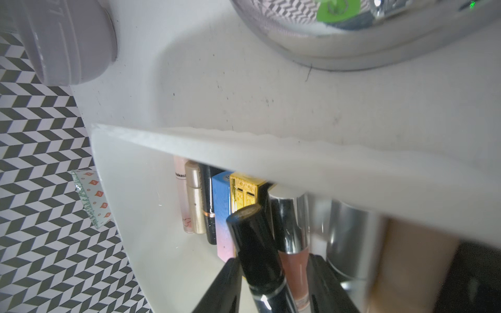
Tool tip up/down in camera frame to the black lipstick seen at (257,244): Up
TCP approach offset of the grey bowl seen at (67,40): 5in
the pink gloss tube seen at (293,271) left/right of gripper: Right
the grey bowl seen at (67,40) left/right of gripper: Left
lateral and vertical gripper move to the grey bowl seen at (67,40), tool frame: Left by 7in / up by 4in
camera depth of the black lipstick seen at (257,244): 3in
